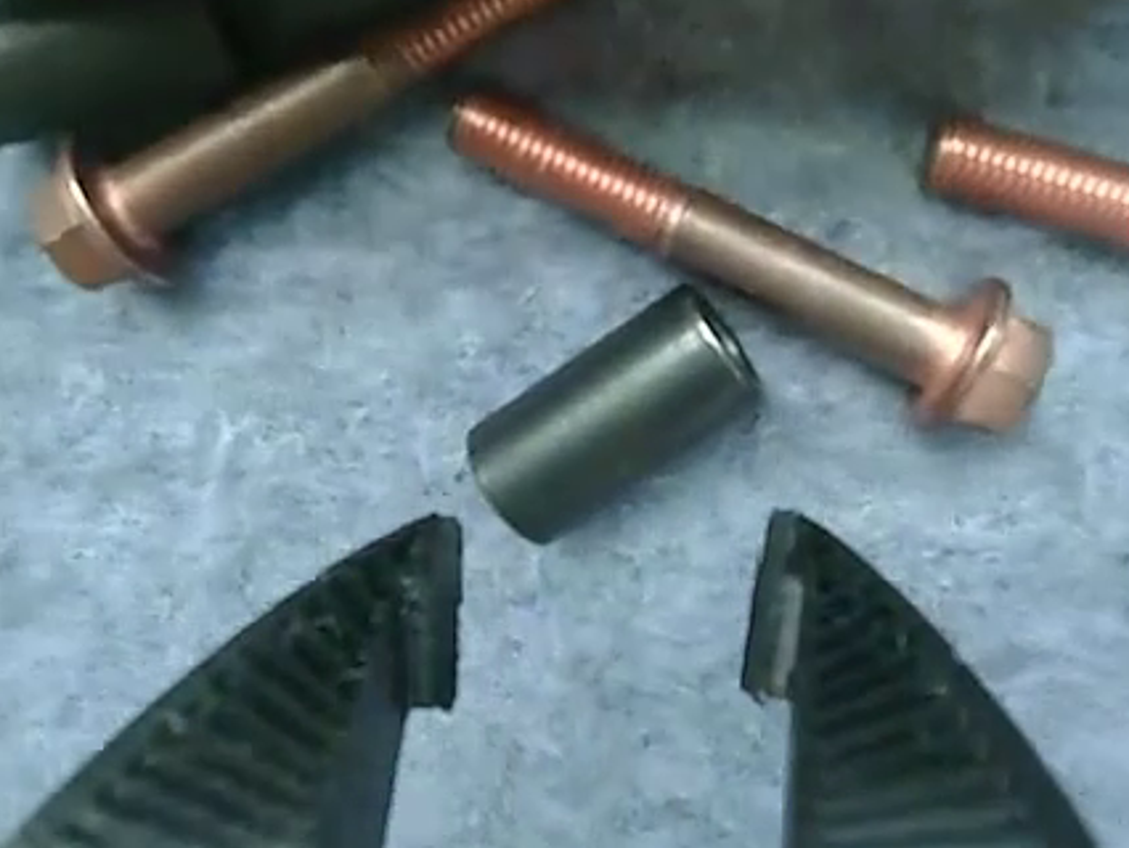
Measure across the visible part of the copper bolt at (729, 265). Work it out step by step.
Actual span ≈ 6.6 cm
Opposite edges: (518, 187), (1041, 380)
Apparent span = √((1041 − 518)² + (380 − 187)²) = 557 px
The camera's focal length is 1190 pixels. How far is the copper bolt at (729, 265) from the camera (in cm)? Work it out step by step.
Depth = focal length × actual span ÷ apparent span = 1190 × 6.6 ÷ 557 = 14.1 cm
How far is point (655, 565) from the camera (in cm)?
16.3
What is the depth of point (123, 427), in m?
0.165
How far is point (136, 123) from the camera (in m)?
0.144
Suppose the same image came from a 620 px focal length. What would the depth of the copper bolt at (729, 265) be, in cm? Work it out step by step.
Depth = focal length × actual span ÷ apparent span = 620 × 6.6 ÷ 557 = 7.3 cm
